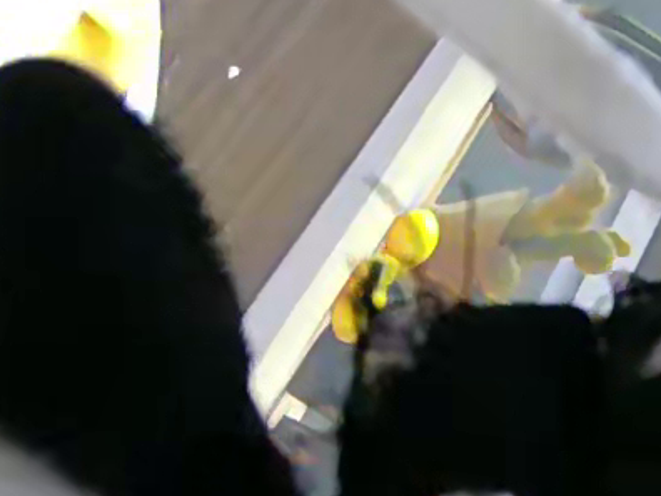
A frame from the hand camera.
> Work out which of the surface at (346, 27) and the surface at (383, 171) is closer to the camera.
The surface at (346, 27).
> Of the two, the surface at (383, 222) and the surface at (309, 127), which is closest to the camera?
The surface at (309, 127).
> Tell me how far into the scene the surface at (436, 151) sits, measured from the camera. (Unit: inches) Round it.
22 in.
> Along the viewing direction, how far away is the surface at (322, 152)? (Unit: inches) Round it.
20 in.
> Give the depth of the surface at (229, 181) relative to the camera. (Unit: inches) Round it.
16 in.
